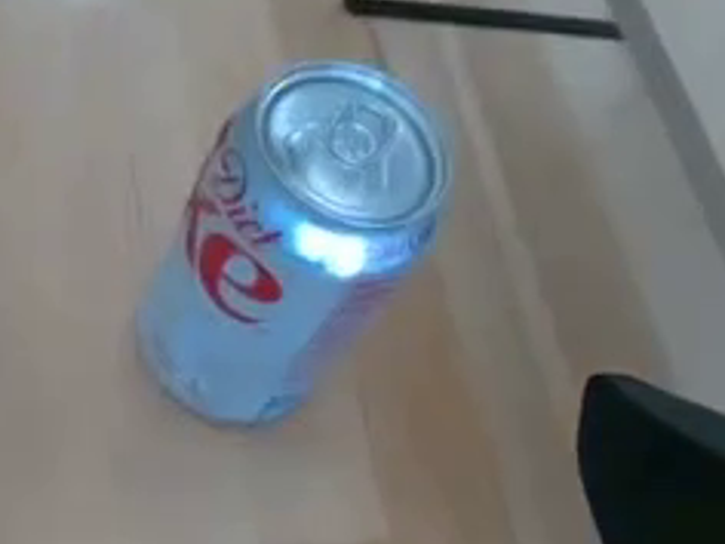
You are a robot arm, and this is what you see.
The camera depth at the surface at (26, 265) is 346 mm.
The surface at (84, 155) and the surface at (161, 339) sit about 99 mm from each other.
The surface at (256, 78) lies at roughly 439 mm from the camera.
The surface at (124, 170) is more remote from the camera than the surface at (631, 416) by 282 mm.
